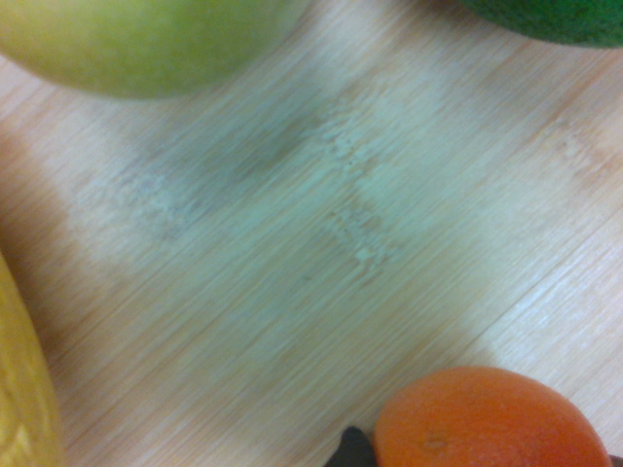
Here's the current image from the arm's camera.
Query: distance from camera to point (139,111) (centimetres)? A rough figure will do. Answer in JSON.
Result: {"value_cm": 15}
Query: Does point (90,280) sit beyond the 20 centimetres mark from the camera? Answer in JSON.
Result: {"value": false}
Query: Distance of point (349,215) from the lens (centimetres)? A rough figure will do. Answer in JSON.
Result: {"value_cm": 16}
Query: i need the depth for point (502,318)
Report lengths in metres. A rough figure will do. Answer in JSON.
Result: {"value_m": 0.16}
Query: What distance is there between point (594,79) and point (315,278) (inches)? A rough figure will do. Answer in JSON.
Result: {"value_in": 4}
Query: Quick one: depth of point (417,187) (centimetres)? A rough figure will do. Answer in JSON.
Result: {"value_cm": 16}
